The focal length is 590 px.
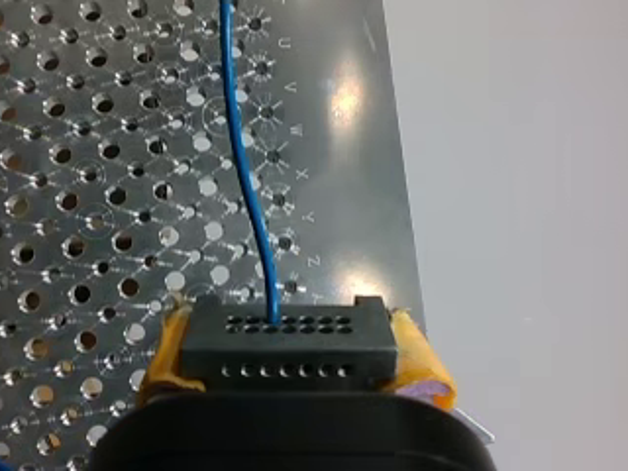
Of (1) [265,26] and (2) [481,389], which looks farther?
(2) [481,389]

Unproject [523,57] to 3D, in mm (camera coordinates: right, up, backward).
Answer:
(104, 88, -305)

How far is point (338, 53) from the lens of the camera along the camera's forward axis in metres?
0.28

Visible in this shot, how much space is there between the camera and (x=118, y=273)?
0.815 feet

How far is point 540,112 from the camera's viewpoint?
1.004ft

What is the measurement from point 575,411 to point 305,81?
21.1 cm

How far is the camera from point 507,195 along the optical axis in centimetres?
30.0

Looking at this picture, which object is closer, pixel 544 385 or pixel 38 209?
pixel 38 209

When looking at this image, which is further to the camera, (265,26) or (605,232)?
(605,232)

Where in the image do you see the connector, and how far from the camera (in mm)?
[289,356], 107 mm

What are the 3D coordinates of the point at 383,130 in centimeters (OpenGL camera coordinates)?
(3.2, 4.9, -27.9)

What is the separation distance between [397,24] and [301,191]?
0.310ft

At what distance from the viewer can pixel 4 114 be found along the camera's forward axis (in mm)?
242

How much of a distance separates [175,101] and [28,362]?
0.13m

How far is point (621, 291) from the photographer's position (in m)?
0.31

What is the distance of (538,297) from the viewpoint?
0.30 metres

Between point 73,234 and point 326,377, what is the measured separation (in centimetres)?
17.5

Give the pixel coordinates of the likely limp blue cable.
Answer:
(246, 167)

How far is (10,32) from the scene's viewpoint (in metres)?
0.24
